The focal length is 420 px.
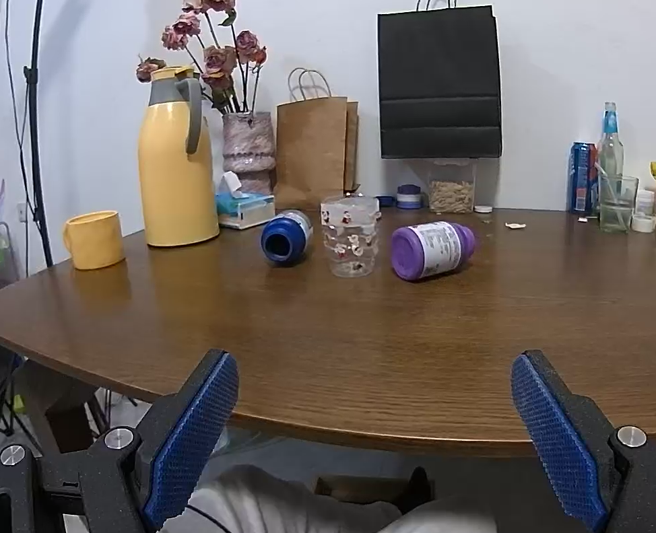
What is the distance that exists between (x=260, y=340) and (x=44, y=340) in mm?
242

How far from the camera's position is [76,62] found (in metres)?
1.169

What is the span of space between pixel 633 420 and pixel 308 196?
82.4 cm

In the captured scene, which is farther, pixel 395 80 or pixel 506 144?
pixel 506 144

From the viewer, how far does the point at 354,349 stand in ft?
1.112

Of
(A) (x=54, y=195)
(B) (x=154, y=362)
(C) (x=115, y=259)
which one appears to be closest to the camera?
(B) (x=154, y=362)

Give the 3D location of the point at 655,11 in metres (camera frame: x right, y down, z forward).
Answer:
(0.774, -0.613, 0.615)

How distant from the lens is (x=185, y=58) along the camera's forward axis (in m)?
1.035

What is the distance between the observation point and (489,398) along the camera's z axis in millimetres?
256

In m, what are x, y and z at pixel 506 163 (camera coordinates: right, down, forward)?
(0.409, -0.237, 0.872)

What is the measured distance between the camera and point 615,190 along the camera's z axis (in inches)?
26.21

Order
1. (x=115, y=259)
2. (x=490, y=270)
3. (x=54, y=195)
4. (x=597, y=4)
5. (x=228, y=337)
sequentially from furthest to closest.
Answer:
(x=54, y=195)
(x=597, y=4)
(x=115, y=259)
(x=490, y=270)
(x=228, y=337)

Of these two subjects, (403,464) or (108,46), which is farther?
(108,46)

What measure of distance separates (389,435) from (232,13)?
81.5cm

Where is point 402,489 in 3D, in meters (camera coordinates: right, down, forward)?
(0.150, 0.495, 0.810)

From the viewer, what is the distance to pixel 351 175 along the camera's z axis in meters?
0.929

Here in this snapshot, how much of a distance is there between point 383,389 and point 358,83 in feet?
2.710

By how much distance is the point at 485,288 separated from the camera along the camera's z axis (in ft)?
1.462

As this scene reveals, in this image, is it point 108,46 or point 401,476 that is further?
point 108,46

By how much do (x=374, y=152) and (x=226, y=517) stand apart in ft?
2.723

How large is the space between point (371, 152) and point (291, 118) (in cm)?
21.0

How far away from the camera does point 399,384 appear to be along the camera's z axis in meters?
0.285

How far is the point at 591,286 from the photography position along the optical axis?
41.9 centimetres
